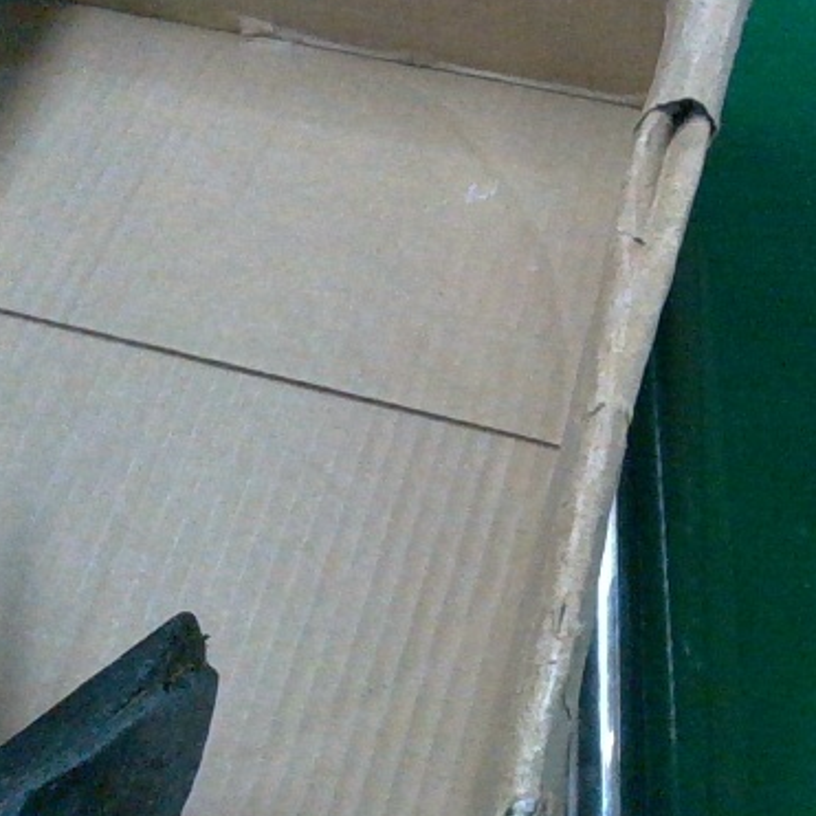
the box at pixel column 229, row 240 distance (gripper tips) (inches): 10.5
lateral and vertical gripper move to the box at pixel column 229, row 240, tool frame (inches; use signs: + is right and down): [-4.4, 1.0]
